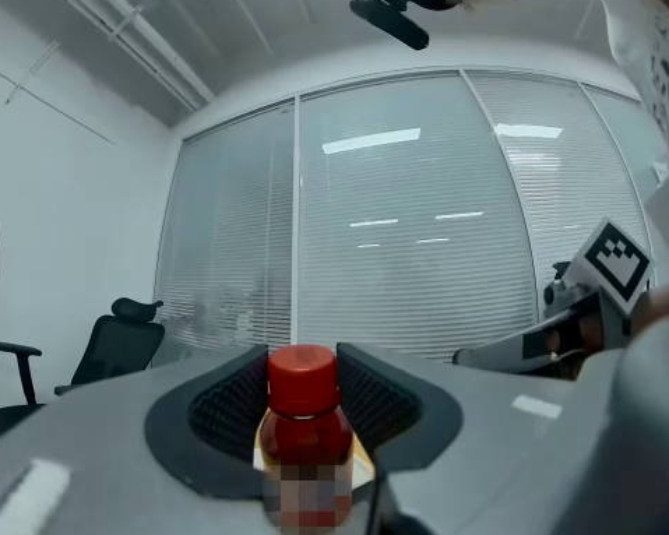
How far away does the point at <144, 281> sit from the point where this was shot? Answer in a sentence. The image puts the point at <144, 281> at a depth of 114.5cm.
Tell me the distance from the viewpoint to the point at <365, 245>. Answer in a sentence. The distance between the camera and the point at <365, 245> comes out to 96.7cm.
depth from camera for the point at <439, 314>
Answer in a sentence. The distance between the lens and the point at <439, 314> is 86.8cm.
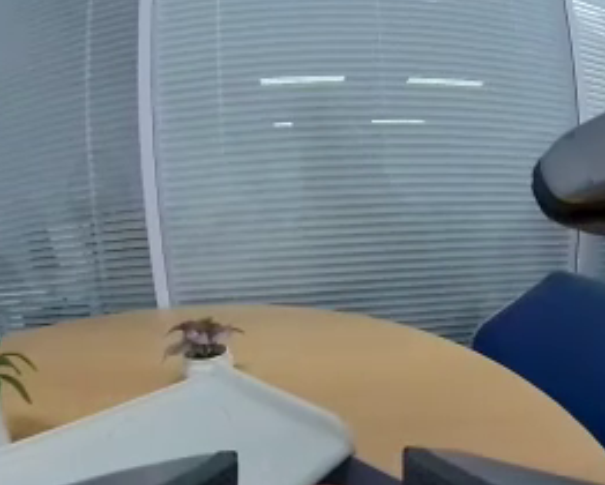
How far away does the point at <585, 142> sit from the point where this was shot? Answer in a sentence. The image puts the point at <585, 142> at a depth of 9.7cm.
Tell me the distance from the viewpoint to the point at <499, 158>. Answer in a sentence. The distance between the camera and the point at <499, 158> comes out to 80.7cm.
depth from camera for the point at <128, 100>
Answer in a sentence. The distance between the lens and the point at <128, 100> is 78.8cm.
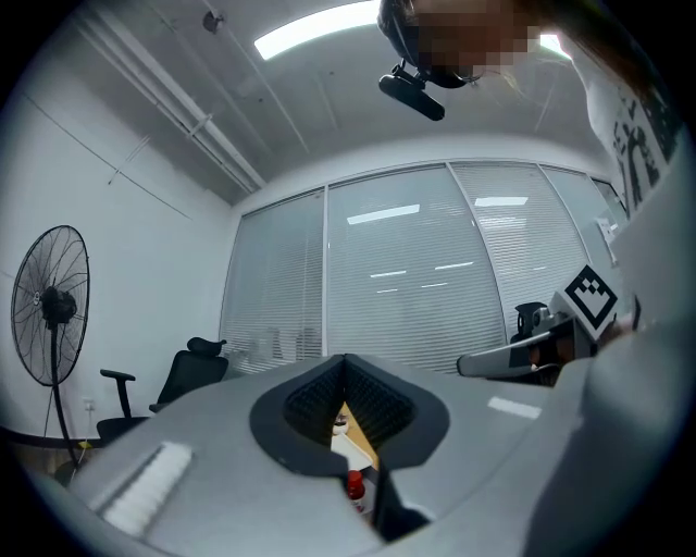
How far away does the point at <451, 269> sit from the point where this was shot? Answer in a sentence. The image puts the point at <451, 269> at a depth of 92.2cm.
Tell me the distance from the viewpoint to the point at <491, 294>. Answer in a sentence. The distance between the camera and the point at <491, 294> comes out to 80.2cm.
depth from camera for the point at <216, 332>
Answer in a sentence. The distance between the lens and the point at <216, 332> is 128.8cm.
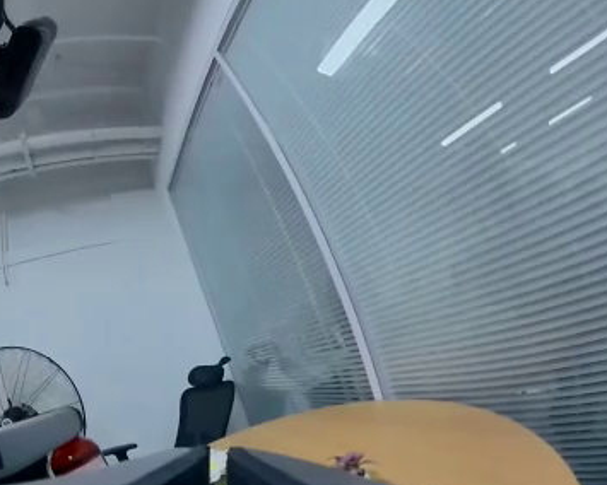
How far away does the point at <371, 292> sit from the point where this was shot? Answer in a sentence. The image puts the point at <371, 292> at a depth of 80.8cm.
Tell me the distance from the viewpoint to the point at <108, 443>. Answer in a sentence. The distance between the camera and the point at <108, 443> comes out to 94.0cm.
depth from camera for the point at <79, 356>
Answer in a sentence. The distance between the lens and the point at <79, 356> is 111.2cm.
